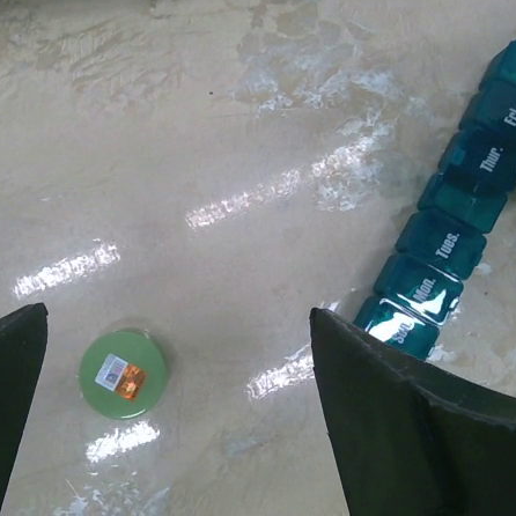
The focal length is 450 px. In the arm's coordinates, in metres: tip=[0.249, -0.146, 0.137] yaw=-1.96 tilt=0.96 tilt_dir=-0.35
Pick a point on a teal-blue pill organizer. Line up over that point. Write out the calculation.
Teal-blue pill organizer: at (437, 238)
Where the gripper would land: (193, 306)
Offset right in the picture ≈ 0.137 m
Offset up in the picture ≈ 0.038 m
Picture right, in the arm's axes = (cos(yaw), sin(yaw)) = (cos(-1.96), sin(-1.96)) = (-0.379, -0.925)
Picture up, in the arm's axes = (-sin(yaw), cos(yaw)) = (0.925, -0.379)
Move = offset right · picture right + offset up · picture up = 0.137 · (-0.379, -0.925) + 0.038 · (0.925, -0.379) = (-0.017, -0.141) m
Goal = tip + move = (0.249, -0.146) + (-0.017, -0.141) = (0.232, -0.287) m
Length of the move = √((-0.017)² + (-0.141)²) = 0.142 m
Already lined up (within 0.02 m)? 0.142 ≥ 0.02, so no
